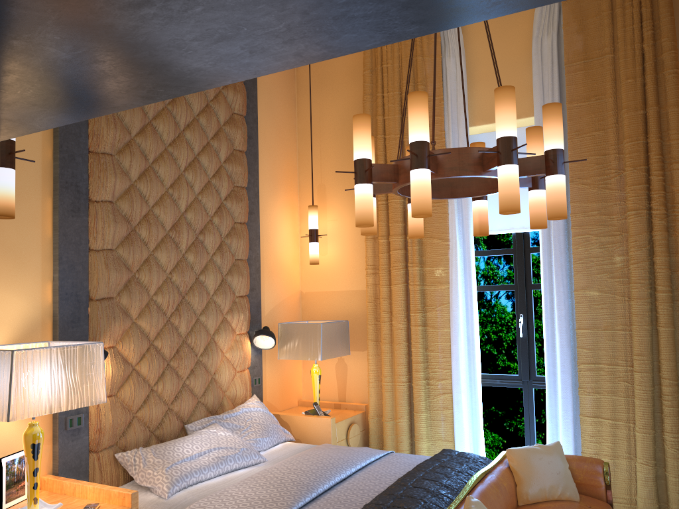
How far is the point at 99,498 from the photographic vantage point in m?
2.94

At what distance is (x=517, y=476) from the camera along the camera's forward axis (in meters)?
3.47

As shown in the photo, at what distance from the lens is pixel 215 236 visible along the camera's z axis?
438cm

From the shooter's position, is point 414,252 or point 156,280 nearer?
point 156,280

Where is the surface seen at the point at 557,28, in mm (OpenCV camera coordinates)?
(1653, -1812, 4460)

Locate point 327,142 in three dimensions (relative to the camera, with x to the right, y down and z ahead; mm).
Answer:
(-108, -1165, 5490)

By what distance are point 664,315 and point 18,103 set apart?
12.9ft

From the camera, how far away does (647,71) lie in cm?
406

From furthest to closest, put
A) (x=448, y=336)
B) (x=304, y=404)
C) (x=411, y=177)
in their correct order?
(x=304, y=404), (x=448, y=336), (x=411, y=177)

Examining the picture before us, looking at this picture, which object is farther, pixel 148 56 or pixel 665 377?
pixel 665 377

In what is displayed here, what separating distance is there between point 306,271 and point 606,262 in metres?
2.60

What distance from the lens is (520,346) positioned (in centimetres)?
481

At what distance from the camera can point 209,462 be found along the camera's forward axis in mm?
3556

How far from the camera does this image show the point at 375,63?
5.10 meters

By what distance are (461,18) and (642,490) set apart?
3928 millimetres

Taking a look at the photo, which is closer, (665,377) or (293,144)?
(665,377)

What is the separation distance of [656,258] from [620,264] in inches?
9.0

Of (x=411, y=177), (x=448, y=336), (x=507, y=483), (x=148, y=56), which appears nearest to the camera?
(x=148, y=56)

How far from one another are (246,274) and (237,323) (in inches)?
16.0

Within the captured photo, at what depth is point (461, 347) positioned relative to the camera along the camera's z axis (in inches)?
184

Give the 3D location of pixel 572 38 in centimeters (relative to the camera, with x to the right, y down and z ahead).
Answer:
(172, -169, 434)

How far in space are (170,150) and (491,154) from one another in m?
2.37

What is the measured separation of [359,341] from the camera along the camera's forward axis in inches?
207
